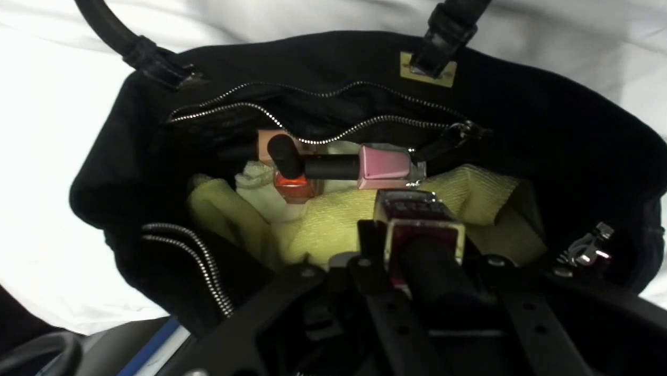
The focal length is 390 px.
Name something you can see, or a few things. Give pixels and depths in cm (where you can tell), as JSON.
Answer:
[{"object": "peach bottle", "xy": [262, 146]}, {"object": "zipped inner pocket", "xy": [314, 111], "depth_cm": 24.6}, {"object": "red-orange bottle", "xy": [296, 191], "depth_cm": 27.8}, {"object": "pink bottle", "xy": [382, 167], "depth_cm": 25.1}]

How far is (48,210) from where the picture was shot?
0.47m

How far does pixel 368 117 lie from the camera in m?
0.23

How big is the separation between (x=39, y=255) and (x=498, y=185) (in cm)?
57.8

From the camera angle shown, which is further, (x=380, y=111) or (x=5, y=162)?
(x=5, y=162)

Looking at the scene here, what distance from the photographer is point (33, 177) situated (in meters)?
0.44

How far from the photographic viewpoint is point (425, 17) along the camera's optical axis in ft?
0.79

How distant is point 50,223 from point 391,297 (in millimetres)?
521

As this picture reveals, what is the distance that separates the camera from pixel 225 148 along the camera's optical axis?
30.3 centimetres

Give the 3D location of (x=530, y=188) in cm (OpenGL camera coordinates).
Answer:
(12.1, 0.0, -23.8)

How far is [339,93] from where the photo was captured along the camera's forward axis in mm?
223

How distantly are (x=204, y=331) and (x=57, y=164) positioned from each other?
1.026 ft

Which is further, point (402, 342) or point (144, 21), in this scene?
point (144, 21)

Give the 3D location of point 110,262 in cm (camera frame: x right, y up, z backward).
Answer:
(-27.8, -9.2, -48.6)

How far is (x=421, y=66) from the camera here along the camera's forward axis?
0.580ft

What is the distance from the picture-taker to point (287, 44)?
0.19 meters

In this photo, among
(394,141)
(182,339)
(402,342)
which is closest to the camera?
(402,342)

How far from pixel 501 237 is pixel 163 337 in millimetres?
1077
